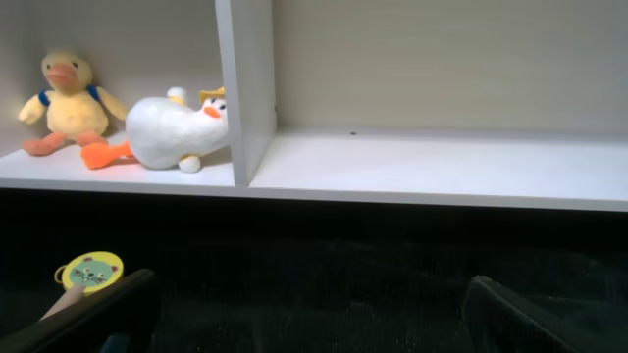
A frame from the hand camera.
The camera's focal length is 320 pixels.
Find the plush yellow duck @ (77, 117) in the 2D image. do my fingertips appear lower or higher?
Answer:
Lower
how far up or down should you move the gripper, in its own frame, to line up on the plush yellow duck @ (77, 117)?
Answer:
Down: 44 millimeters
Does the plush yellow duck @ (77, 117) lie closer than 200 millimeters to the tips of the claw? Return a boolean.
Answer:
False
